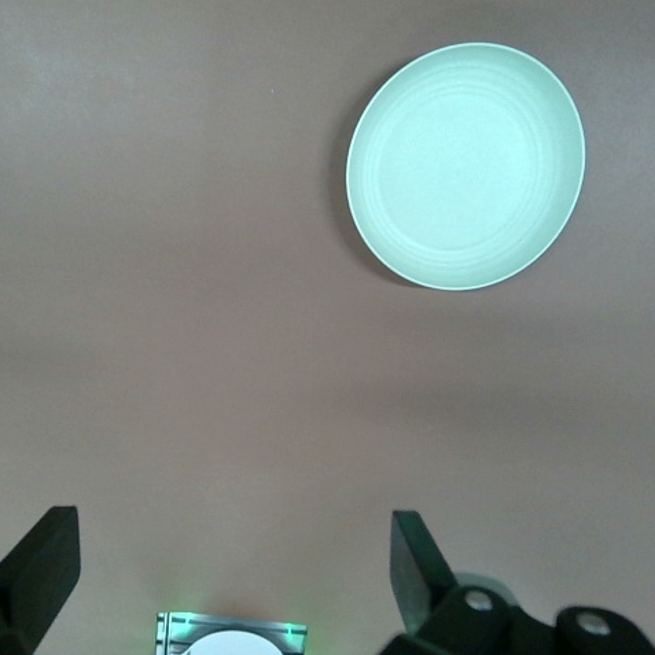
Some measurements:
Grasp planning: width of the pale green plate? 229 millimeters
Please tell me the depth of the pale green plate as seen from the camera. 518 millimeters
